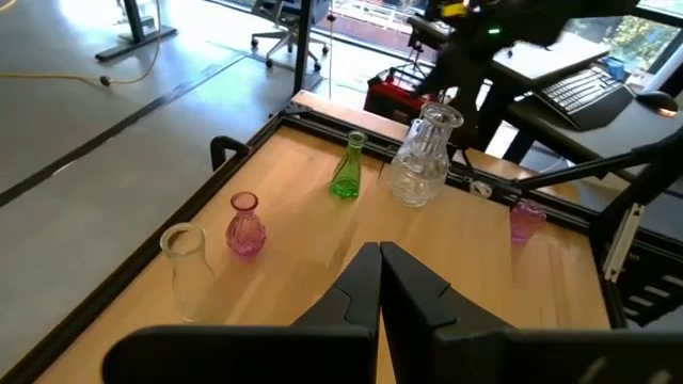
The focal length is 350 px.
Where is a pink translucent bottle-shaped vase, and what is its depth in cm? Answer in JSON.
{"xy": [245, 233], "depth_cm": 50.4}
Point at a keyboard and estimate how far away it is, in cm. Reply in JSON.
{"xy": [589, 97], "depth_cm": 99.7}
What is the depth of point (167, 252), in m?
0.37
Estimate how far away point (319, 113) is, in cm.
84.1
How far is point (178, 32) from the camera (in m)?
2.94
